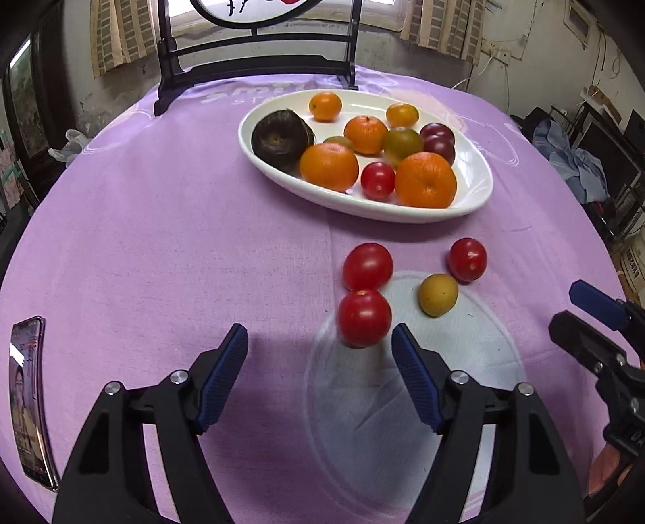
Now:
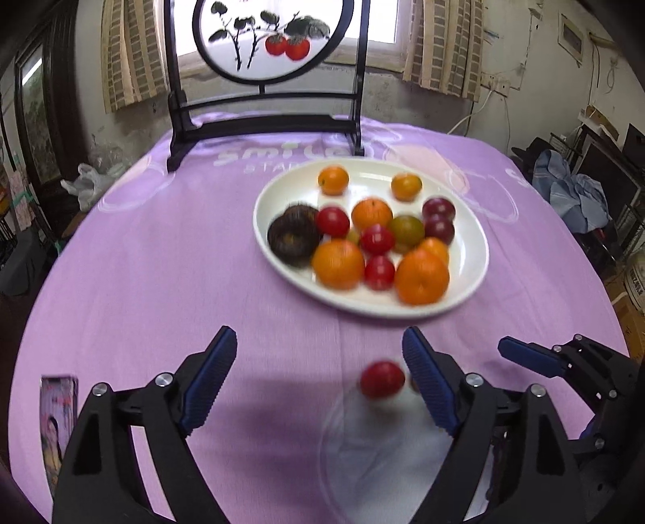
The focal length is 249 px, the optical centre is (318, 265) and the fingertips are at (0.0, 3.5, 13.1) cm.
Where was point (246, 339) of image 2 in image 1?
[223, 250]
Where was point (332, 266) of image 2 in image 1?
[322, 164]
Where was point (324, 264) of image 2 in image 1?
[313, 163]
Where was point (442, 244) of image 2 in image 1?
[444, 158]
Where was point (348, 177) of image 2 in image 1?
[341, 104]
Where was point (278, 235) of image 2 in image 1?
[262, 136]
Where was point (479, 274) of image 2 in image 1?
[484, 195]
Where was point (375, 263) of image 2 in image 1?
[372, 167]
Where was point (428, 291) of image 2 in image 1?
[435, 192]
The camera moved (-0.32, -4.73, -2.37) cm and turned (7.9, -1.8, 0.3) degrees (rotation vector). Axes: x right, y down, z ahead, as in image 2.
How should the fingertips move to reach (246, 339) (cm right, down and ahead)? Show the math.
In image 1: (223, 250)
Lens distortion: too large to triangulate
Depth ≈ 18.8 cm
Right of the camera ≈ -5.8 cm
Down from the camera ≈ 6.0 cm
From the fingertips = (right, down, depth) - fingertips = (-5.8, 6.0, 18.8) - (0.0, 3.5, 13.1) = (-5.8, 2.5, 5.7) cm
Between the fingers? no
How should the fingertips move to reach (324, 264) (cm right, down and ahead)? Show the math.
In image 1: (313, 163)
Lens distortion: too large to triangulate
Depth ≈ 19.3 cm
Right of the camera = (x - centre x) × depth / focal length = (324 - 318) × 19.3 / 249 = 0.5 cm
Down from the camera = (y - centre y) × depth / focal length = (264 - 265) × 19.3 / 249 = -0.1 cm
From the fingertips = (right, down, depth) - fingertips = (0.5, -0.1, 19.3) - (0.0, 3.5, 13.1) = (0.5, -3.6, 6.2) cm
Between the fingers? no
